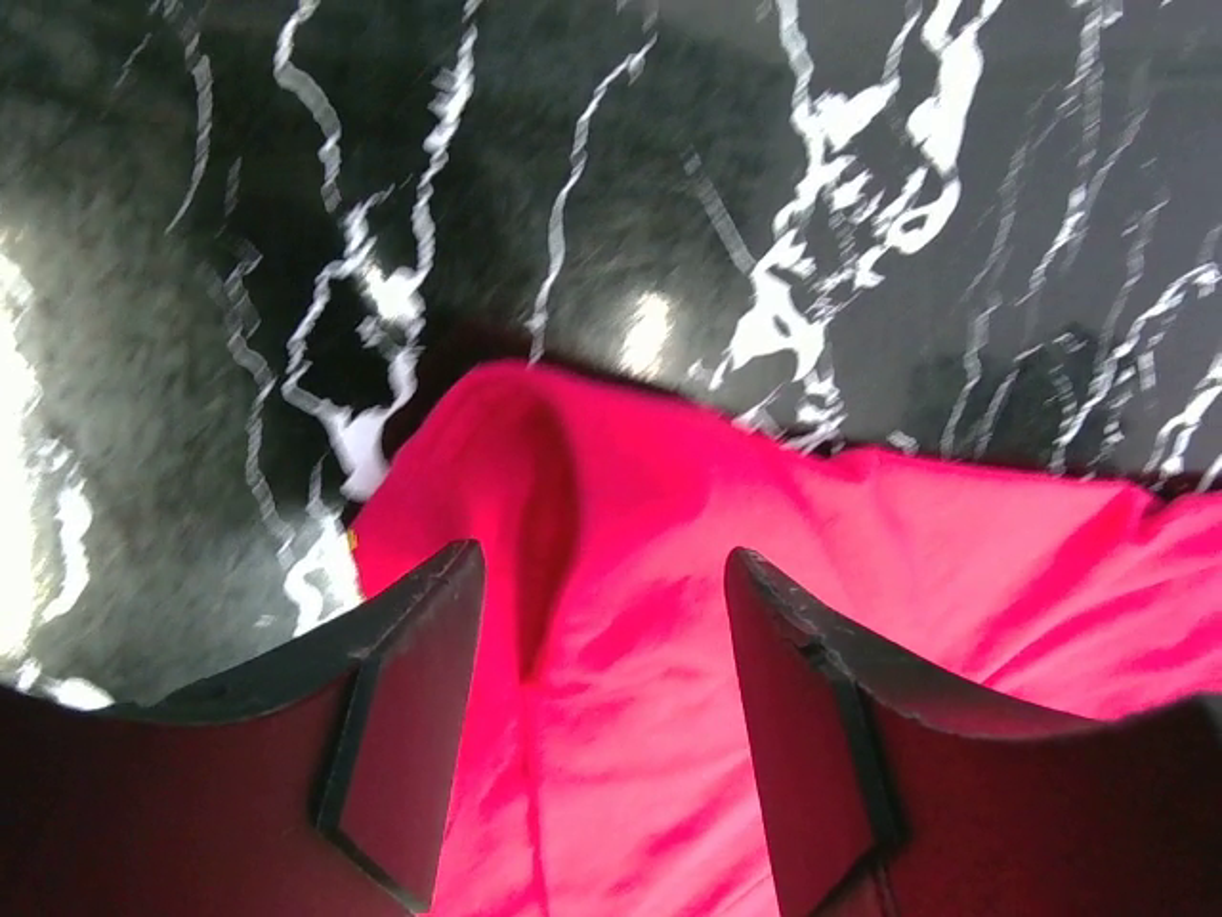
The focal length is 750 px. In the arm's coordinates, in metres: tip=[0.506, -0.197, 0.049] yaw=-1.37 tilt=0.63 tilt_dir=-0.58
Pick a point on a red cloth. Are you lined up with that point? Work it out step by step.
Red cloth: pixel (1066, 593)
Going straight down, the gripper lands at: (567, 521)
Gap right in the picture ≈ 0.213 m
Gap up in the picture ≈ -0.084 m
Picture right, in the arm's axes = (cos(yaw), sin(yaw)) = (cos(-1.37), sin(-1.37)) = (0.199, -0.980)
Picture up, in the arm's axes = (-sin(yaw), cos(yaw)) = (0.980, 0.199)
Move = gap right × picture right + gap up × picture up = 0.213 × (0.199, -0.980) + (-0.084) × (0.980, 0.199) = (-0.040, -0.225) m
Goal = tip + move = (0.506, -0.197) + (-0.040, -0.225) = (0.466, -0.422) m
Length of the move = √((-0.040)² + (-0.225)²) = 0.229 m
Lined up (within 0.02 m)? 0.229 ≥ 0.02, so no
